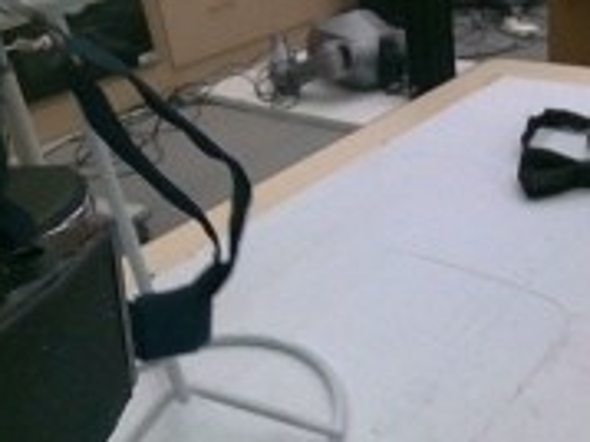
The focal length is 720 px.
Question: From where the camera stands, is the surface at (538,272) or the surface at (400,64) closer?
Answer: the surface at (538,272)

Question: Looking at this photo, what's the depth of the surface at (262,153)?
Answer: 7.4 feet

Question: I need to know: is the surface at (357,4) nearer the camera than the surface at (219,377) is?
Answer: no

